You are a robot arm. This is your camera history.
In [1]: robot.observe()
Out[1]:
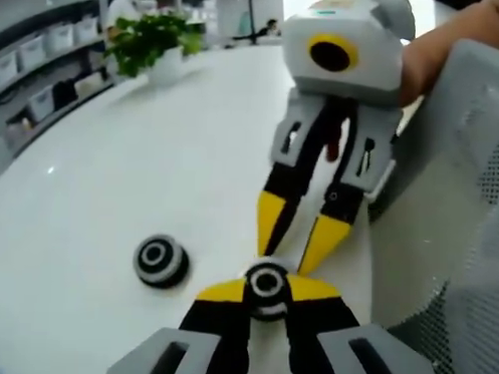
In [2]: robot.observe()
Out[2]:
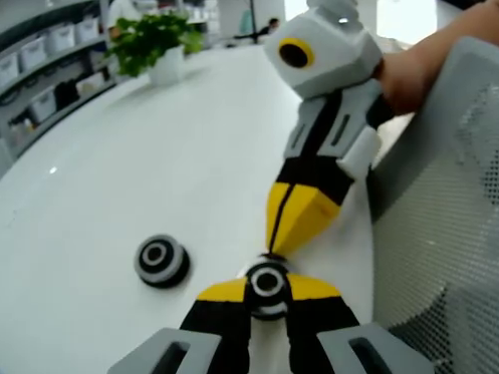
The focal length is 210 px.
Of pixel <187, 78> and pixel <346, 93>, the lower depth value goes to pixel <346, 93>.
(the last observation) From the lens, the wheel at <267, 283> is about 5 in away.
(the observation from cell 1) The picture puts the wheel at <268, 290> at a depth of 5 in.
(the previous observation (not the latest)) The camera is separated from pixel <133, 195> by 9 in.
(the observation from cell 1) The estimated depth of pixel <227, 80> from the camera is 23 in.
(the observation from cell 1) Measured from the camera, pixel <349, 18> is 3 in away.
